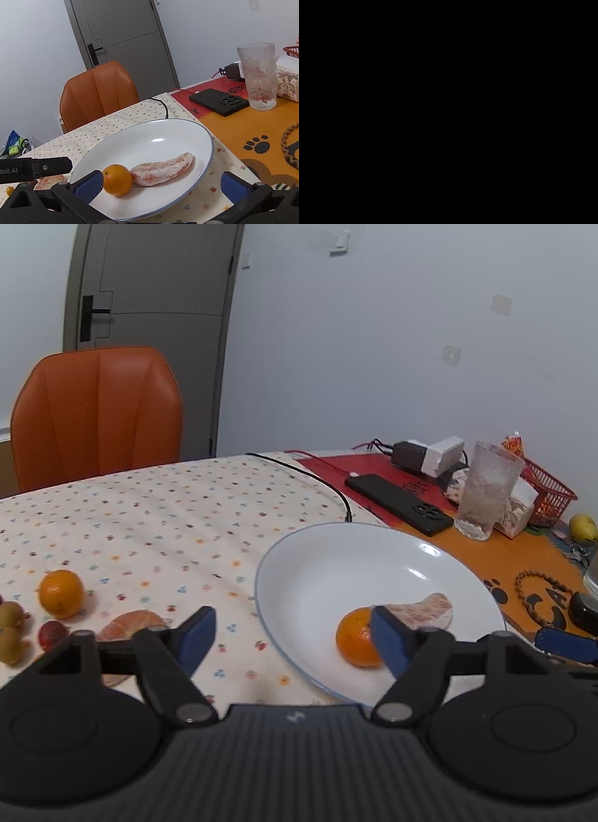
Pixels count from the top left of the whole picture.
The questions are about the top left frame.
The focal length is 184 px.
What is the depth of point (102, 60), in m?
1.745
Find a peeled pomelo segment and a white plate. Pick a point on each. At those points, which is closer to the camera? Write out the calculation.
Peeled pomelo segment: at (163, 171), depth ≈ 22.2 cm
White plate: at (156, 129), depth ≈ 32.2 cm
Depths: 22.2 < 32.2
Closer: peeled pomelo segment
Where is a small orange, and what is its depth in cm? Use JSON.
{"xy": [117, 183], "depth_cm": 22.0}
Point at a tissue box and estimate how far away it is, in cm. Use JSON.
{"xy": [294, 81], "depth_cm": 29.1}
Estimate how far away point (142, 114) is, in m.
0.495
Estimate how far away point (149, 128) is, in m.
0.327
